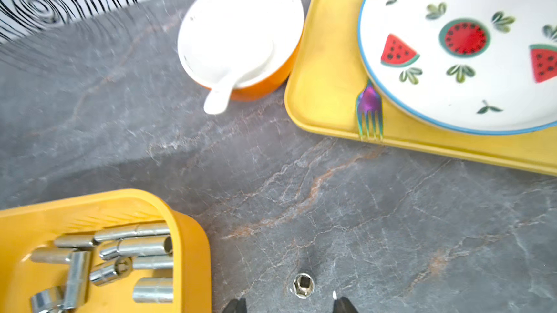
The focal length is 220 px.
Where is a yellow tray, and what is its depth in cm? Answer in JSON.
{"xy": [535, 150], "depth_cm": 17.6}
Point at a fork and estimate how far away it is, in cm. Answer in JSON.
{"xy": [369, 99], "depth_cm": 21.0}
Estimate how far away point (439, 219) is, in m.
0.180
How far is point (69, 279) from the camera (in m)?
0.207
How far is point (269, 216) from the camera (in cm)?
20.5
